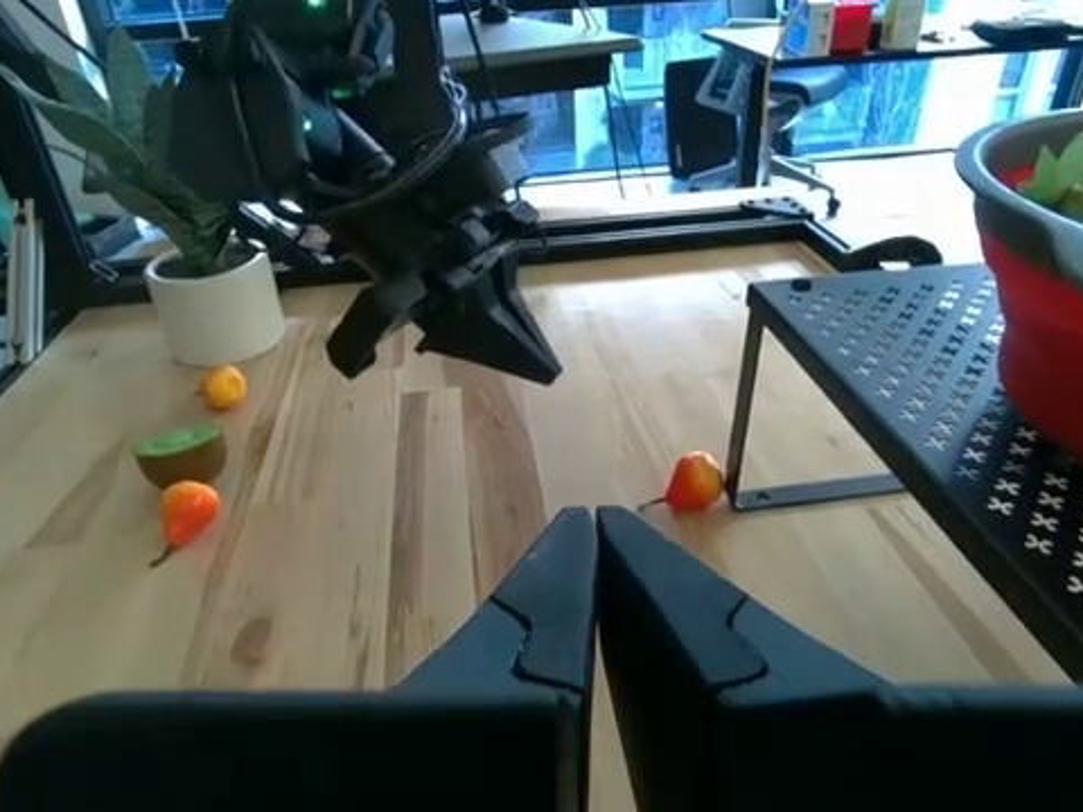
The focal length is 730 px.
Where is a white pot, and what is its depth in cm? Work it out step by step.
Pixel: (219, 312)
Endpoints: (159, 317), (275, 288)
Size in the image = √((275 − 159)² + (317 − 288)²) = 120 px
Physical size ≈ 9.2 cm
Distance from the camera = focal length × physical size ÷ size in the image = 730 × 9.2 ÷ 120 = 56.0 cm
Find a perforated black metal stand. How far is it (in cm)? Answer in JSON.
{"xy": [797, 495], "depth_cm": 42.3}
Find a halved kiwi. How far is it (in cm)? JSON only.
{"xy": [181, 454], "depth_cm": 43.0}
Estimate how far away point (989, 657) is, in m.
0.324
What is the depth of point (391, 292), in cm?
34.0
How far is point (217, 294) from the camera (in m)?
0.566
